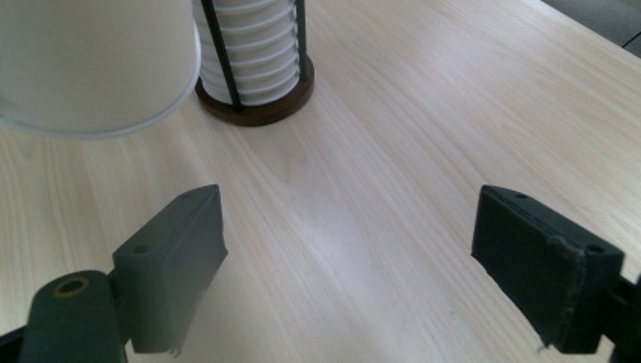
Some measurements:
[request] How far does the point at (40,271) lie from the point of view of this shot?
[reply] 21.4 centimeters.
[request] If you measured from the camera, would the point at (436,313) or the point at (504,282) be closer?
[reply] The point at (504,282).
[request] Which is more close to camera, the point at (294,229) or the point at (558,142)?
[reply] The point at (294,229).
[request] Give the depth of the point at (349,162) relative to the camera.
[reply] 25.8 centimeters.
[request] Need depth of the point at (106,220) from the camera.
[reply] 23.3 centimeters.
